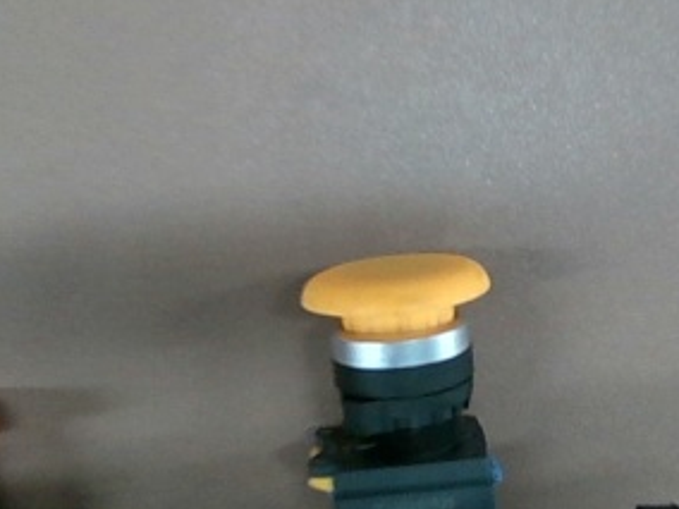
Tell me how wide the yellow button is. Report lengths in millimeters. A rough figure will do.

18

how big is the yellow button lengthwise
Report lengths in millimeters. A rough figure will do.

37

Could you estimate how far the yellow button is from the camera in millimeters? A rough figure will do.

193

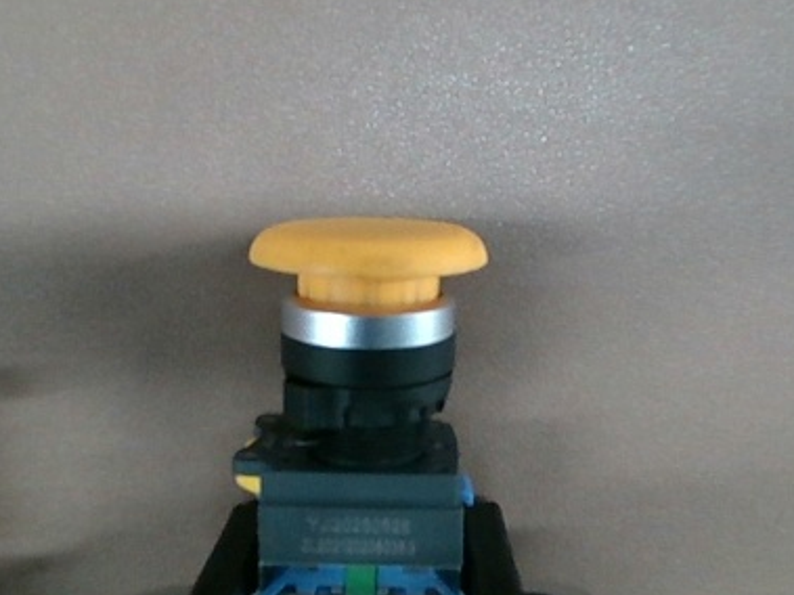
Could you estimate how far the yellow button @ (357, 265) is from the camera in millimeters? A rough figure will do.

133

